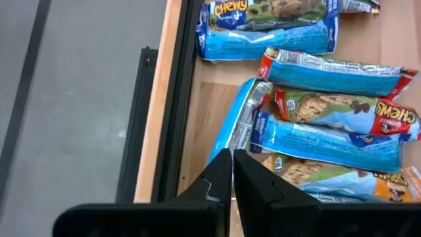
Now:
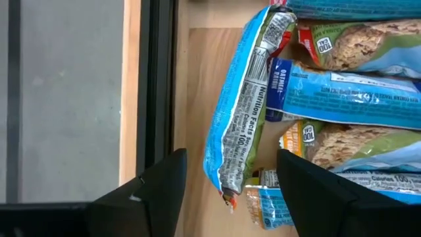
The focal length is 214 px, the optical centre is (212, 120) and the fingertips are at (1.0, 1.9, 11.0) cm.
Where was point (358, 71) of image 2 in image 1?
[313, 123]
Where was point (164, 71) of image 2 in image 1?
[182, 110]
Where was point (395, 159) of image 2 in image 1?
[332, 184]
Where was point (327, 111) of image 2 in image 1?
[290, 148]
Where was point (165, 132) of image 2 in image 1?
[178, 153]
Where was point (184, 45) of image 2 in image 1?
[196, 93]
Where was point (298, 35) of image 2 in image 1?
[275, 95]
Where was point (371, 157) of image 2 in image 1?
[317, 181]
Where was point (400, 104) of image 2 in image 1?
[335, 148]
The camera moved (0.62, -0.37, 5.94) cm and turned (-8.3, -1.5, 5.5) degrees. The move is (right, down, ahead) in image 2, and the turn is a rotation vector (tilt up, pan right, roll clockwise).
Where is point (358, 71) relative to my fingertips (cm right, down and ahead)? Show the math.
In image 1: (313, 123)
Lens distortion: small
With the camera's turn undone = (313, 123) rotated by (8.3, 1.5, -5.5) degrees = (320, 81)
Disparity in x = 320 - 358 = -38 px
Pixels from centre = 320 - 212 = 108 px
Depth = (focal length × move right - pixels from centre × move ahead) / disparity = (214 × 0.62 - 108 × 5.94) / (-38) = (132.68 - 641.52) / (-38) = -508.84 / (-38) = 13.4 cm
Right of the camera ≈ 9.3 cm
Down from the camera ≈ -3.1 cm
Offset = (right, down, depth) - fingertips = (9.3, -3.1, 13.4) - (1.0, 1.9, 11.0) = (8.3, -5.0, 2.4) cm
Between the fingers? no
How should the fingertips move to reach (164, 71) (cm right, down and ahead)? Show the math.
In image 1: (182, 110)
Lens distortion: small
With the camera's turn undone = (182, 110) rotated by (8.3, 1.5, -5.5) degrees = (185, 81)
Disparity in x = 185 - 164 = 21 px
Pixels from centre = 185 - 212 = -27 px
Depth = (focal length × move right - pixels from centre × move ahead) / disparity = (214 × 0.62 - (-27) × 5.94) / 21 = (132.68 - (-160.38)) / 21 = 293.06 / 21 = 14.0 cm
Right of the camera = (x - centre x) × depth / focal length = (164 - 212) × 14.0 / 214 = -3.1 cm
Down from the camera = (y - centre y) × depth / focal length = (71 - 120) × 14.0 / 214 = -3.2 cm
Offset = (right, down, depth) - fingertips = (-3.1, -3.2, 14.0) - (1.0, 1.9, 11.0) = (-4.1, -5.1, 3.0) cm
Between the fingers? no
